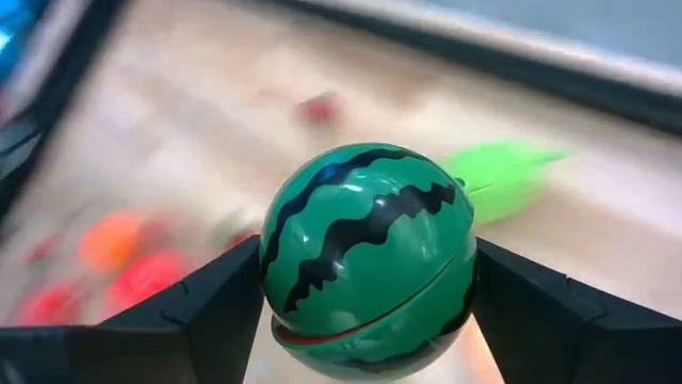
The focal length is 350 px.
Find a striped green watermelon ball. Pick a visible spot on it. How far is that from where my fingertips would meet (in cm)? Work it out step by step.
Where the fingertips would meet: at (372, 250), depth ≈ 10.9 cm
Striped green watermelon ball: at (368, 250), depth ≈ 7.4 cm
Ahead = object depth - fingertip depth = 7.4 - 10.9 = -3.5 cm
Right of the fingertips ≈ -0.4 cm
Down from the fingertips ≈ -0.6 cm
Straight-line distance = √(ahead² + right² + down²) = √((-3.5)² + (-0.4)² + (-0.6)²) = 3.6 cm
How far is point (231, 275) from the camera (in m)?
0.08
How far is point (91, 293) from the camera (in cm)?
38.3
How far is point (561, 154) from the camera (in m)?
0.23
